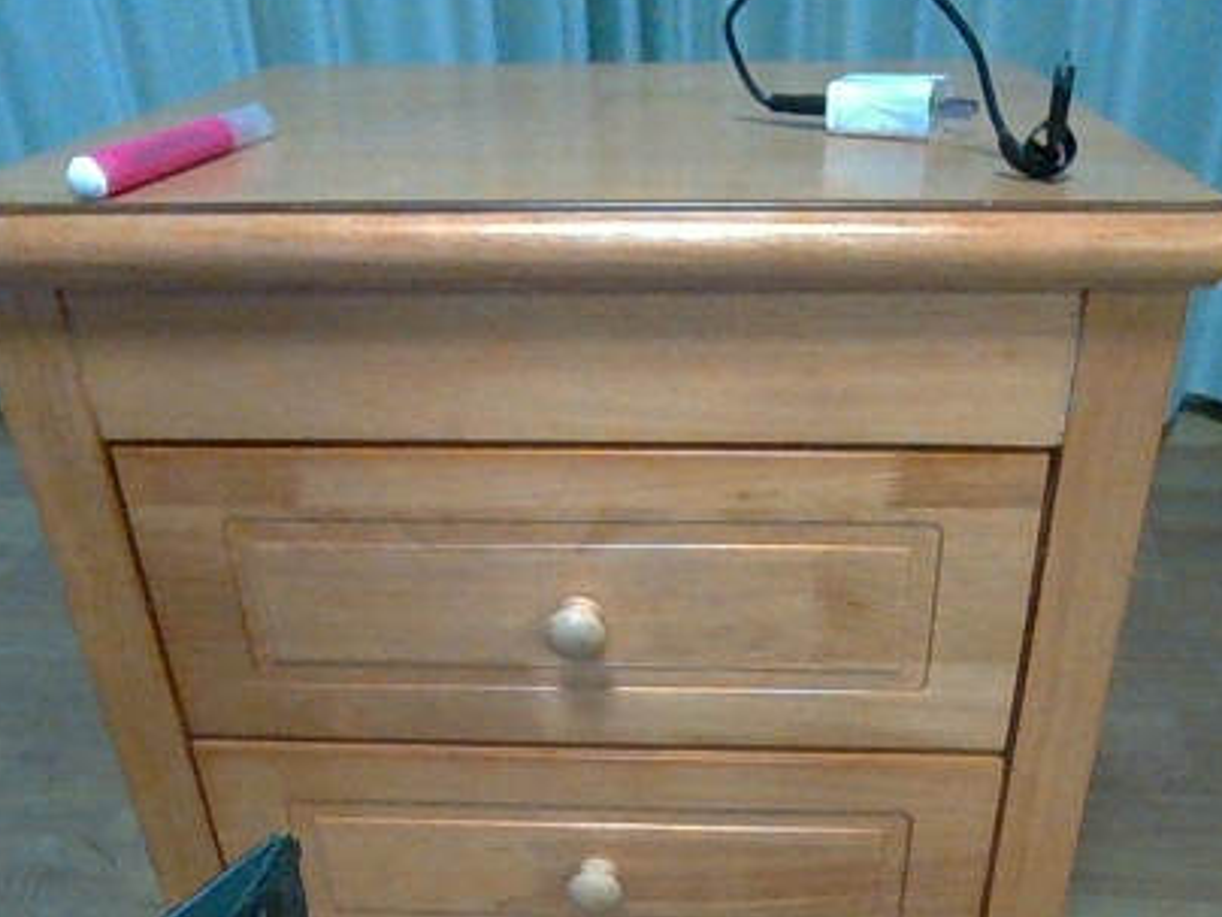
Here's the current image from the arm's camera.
Let's figure out how wide the uppermost honey-coloured wooden drawer located at (182,367) is. Give it in cm. A rough figure will do.
=> roughly 6 cm
What's the physical length of the uppermost honey-coloured wooden drawer located at (182,367)? Give it in cm. A rough figure will do.
=> roughly 38 cm
